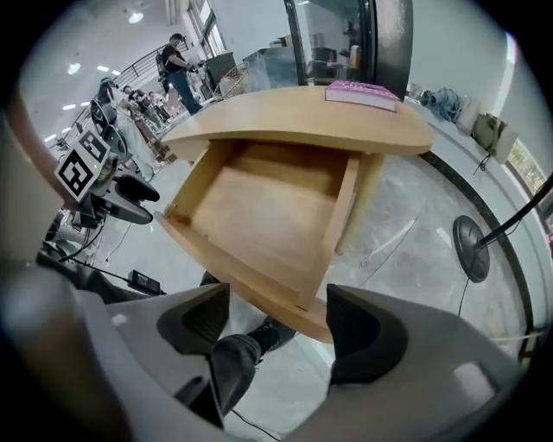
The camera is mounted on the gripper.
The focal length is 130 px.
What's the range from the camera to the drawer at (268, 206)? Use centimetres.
Close to 24.9 cm.

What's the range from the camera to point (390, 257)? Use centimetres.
Close to 43.0 cm.

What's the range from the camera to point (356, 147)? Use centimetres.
Close to 12.7 cm.

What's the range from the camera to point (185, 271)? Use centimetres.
Close to 58.1 cm.

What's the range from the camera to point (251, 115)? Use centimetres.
Close to 23.2 cm.

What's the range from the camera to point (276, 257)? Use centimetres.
Close to 21.0 cm.

